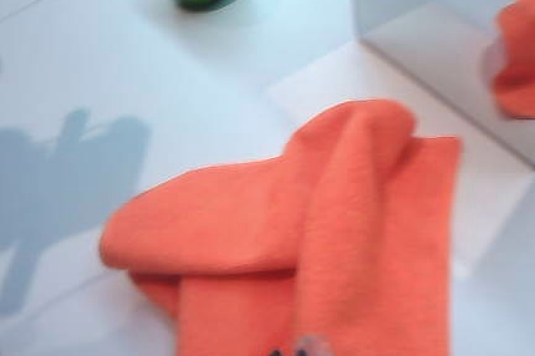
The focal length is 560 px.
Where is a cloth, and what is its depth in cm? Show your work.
Location: (319, 239)
Edge pixels: (130, 270), (447, 270)
Size in pixels = 447 − 130 = 317 px
True size ≈ 18.9 cm
Distance from the camera = focal length × true size ÷ size in pixels = 560 × 18.9 ÷ 317 = 33.4 cm
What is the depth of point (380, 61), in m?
0.47
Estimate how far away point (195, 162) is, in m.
0.43
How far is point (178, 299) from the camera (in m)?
0.34
